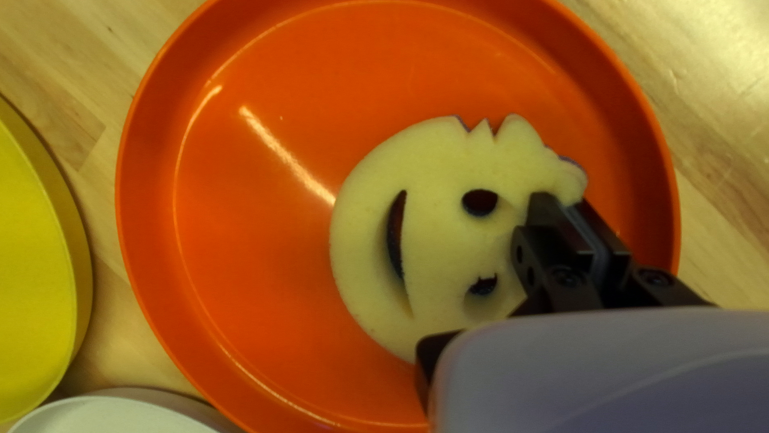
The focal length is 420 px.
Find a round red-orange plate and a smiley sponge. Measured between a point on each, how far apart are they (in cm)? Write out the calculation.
Round red-orange plate: at (286, 81), depth ≈ 19.6 cm
Smiley sponge: at (431, 205), depth ≈ 16.4 cm
Difference in the image plane ≈ 8.6 cm
Depth difference = 19.6 - 16.4 = 3.2 cm
Straight-line distance = sqrt(difference in the image plane^2 + depth difference^2) = sqrt(8.6^2 + 3.2^2) = 9.2 cm
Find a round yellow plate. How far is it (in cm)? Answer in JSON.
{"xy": [46, 280], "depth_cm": 25.7}
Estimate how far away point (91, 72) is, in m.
0.217
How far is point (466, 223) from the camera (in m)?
0.162
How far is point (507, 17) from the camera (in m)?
0.168
